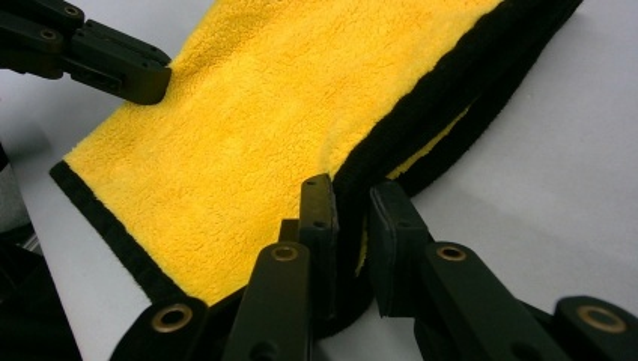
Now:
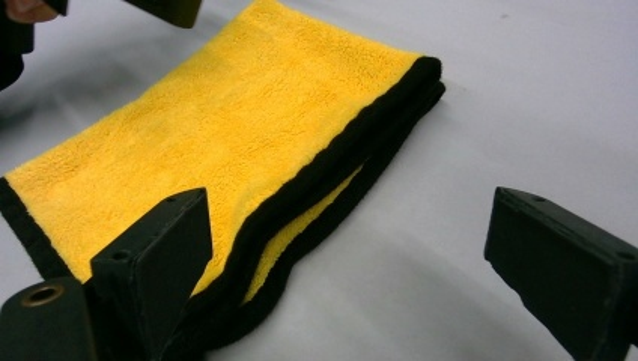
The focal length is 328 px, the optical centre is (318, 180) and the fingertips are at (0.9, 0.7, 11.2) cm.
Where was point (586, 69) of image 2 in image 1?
out of view
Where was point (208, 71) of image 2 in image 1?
[258, 8]
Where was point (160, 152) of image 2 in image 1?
[222, 115]
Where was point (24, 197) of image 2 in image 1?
[88, 180]
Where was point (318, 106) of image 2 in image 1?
[408, 31]
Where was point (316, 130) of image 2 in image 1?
[411, 56]
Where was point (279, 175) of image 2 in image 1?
[366, 113]
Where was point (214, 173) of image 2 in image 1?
[290, 130]
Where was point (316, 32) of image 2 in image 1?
out of view
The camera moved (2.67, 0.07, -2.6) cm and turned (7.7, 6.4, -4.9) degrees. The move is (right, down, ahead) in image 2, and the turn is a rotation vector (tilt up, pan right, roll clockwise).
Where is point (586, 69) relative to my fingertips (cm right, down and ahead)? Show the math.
In image 1: out of view, so can't triangulate
Depth by eye: about 17.0 cm
Right of the camera = (x - centre x) * depth / focal length = (586 - 318) * 17.0 / 328 = 13.9 cm
Down from the camera = (y - centre y) * depth / focal length = (69 - 180) * 17.0 / 328 = -5.8 cm
From the fingertips = (right, down, depth) - fingertips = (13.9, -5.8, 17.0) - (0.9, 0.7, 11.2) = (13.0, -6.5, 5.8) cm
Would closing now pinch that exact spot? no
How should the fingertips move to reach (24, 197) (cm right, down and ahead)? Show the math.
In image 1: (88, 180)
Lens distortion: small
With the camera's turn undone = (88, 180) rotated by (-7.7, -6.4, 4.9) degrees = (26, 203)
Disparity in y = 203 - 197 = 6 px, too small to triangulate
Depth by eye: about 17.9 cm
Right of the camera: about -16.2 cm
Down from the camera: about 1.0 cm
From the fingertips = (right, down, depth) - fingertips = (-16.2, 1.0, 17.9) - (0.9, 0.7, 11.2) = (-17.1, 0.3, 6.7) cm
Would closing now pinch that exact spot? no
